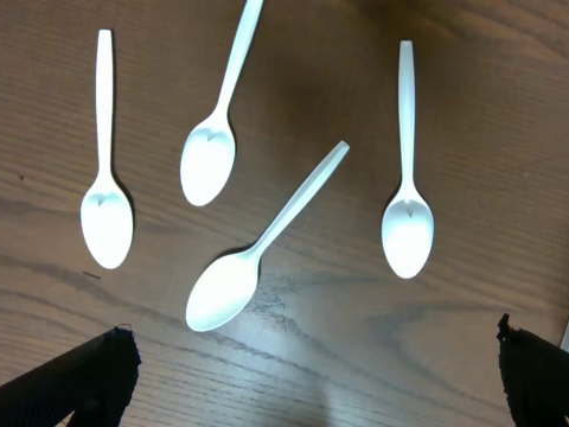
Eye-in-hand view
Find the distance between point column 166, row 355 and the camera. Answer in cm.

The camera is 29.4 centimeters from point column 166, row 355.

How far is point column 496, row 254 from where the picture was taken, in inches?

Looks like 10.7 inches.

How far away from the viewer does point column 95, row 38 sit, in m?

Maybe 0.284 meters.

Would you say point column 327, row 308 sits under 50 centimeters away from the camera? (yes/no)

yes

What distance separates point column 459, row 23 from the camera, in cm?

Somewhere near 26.6 centimeters.

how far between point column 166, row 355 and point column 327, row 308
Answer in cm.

About 12.5 centimeters.

